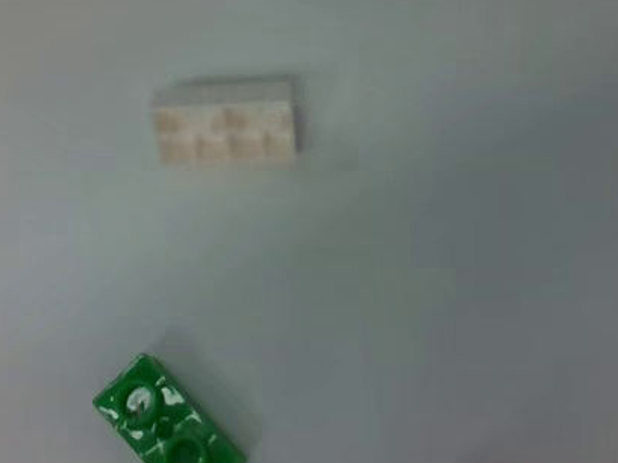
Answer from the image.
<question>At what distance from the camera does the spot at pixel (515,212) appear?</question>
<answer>21.1 centimetres</answer>
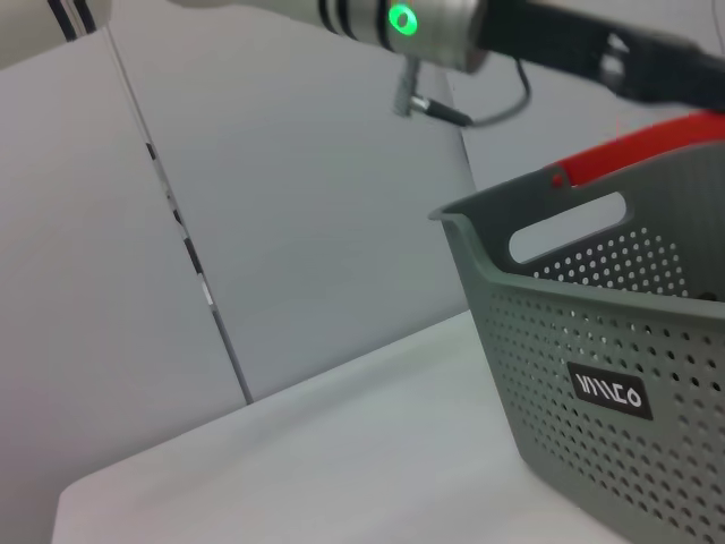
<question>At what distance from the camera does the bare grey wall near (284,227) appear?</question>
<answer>83.9 centimetres</answer>
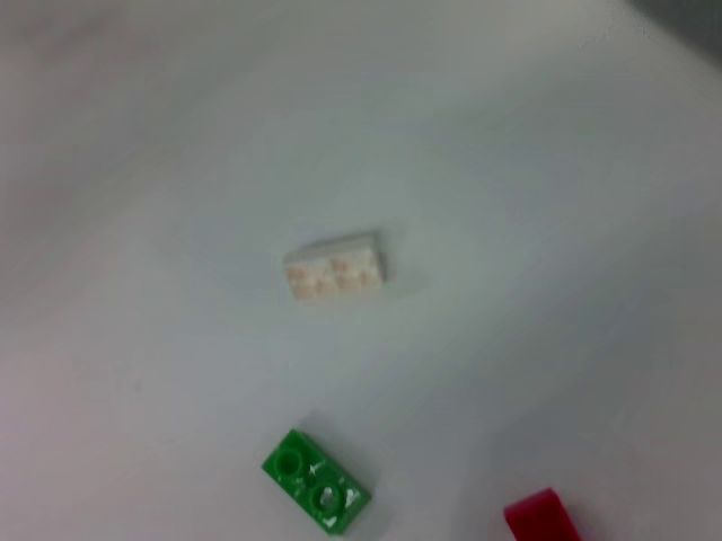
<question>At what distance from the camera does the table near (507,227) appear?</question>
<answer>23.4 centimetres</answer>
